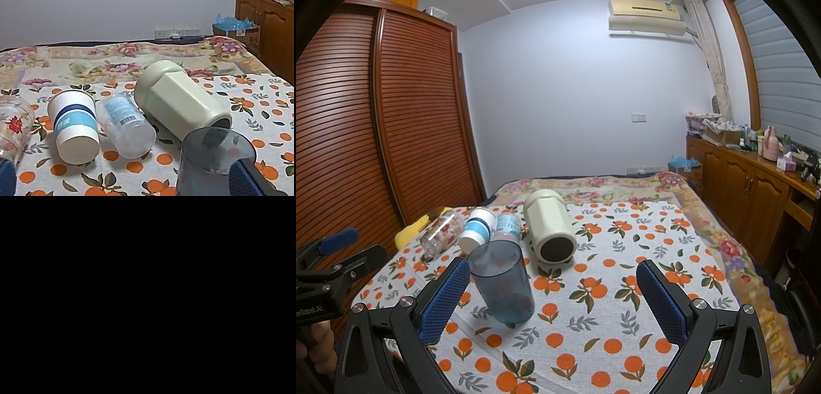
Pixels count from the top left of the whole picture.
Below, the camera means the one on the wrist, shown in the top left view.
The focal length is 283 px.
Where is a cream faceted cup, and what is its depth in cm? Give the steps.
Position in the image: (181, 102)
Edge pixels: (162, 126), (199, 84)
Size in pixels = sqrt((199 - 162)**2 + (126 - 84)**2) = 56 px
Real size ~ 7.5 cm
Depth = focal length * real size / size in pixels = 283 * 7.5 / 56 = 37.9 cm
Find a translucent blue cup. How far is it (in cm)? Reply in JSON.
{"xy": [206, 185], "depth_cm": 21.1}
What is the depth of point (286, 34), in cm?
171.4
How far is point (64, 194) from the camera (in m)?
0.301
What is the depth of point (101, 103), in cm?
39.9
